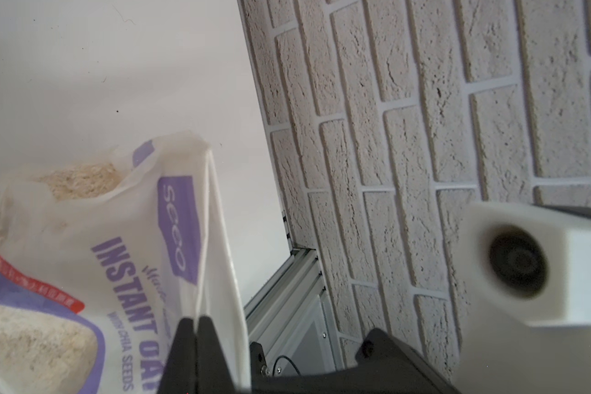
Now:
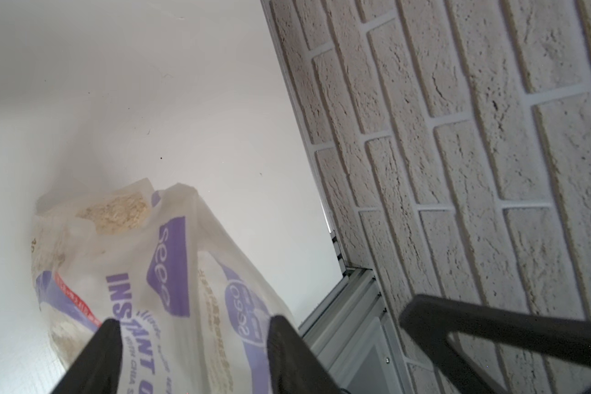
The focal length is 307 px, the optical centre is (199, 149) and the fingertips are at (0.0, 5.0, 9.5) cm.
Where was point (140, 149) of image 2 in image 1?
[96, 110]
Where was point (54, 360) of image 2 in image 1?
out of view
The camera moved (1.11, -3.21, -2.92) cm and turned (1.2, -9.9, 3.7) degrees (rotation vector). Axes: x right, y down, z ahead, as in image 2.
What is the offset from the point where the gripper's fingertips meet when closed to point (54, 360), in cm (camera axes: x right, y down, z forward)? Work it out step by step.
Same point in image 1: out of view, so can't triangulate
Depth ≈ 25.2 cm
Right of the camera ≈ -11.9 cm
Down from the camera ≈ 16.2 cm
Offset = (right, down, depth) − fingertips = (-11.9, 16.2, 25.2) − (0.0, 5.0, 9.5) = (-11.9, 11.2, 15.7) cm
Would closing now pinch that exact spot? no
